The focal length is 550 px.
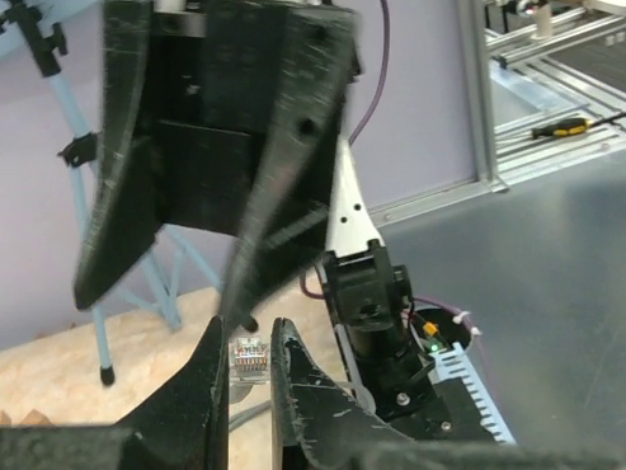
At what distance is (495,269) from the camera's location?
2.402 feet

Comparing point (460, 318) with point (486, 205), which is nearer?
point (460, 318)

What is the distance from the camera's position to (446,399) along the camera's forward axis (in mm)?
579

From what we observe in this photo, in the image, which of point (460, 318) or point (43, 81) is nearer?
point (460, 318)

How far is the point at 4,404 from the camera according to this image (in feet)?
2.471

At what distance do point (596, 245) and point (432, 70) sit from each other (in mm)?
323

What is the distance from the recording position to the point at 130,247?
0.711 feet

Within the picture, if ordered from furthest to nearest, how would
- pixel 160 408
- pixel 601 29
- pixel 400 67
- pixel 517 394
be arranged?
pixel 601 29 → pixel 400 67 → pixel 517 394 → pixel 160 408

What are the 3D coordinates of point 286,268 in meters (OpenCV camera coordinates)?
(-0.011, 0.014, 0.217)

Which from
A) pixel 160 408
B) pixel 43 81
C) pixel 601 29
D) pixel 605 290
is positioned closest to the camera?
pixel 160 408

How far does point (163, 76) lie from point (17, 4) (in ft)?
1.589

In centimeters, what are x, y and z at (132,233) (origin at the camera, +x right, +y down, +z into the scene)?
(-7.4, -0.1, 21.7)

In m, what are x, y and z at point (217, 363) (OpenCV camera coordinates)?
(-0.019, 0.025, 0.105)

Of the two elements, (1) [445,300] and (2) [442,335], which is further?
(1) [445,300]

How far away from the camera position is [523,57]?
125.7 centimetres

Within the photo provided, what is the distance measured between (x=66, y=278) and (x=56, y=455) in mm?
953

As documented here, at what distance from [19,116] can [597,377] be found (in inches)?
30.77

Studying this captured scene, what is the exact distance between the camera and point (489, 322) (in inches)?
26.01

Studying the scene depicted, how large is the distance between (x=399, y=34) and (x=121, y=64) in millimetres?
637

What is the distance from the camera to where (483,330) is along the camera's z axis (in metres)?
0.650

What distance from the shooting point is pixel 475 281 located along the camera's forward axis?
72.6 cm

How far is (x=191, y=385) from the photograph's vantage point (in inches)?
3.78

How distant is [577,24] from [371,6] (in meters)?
0.771
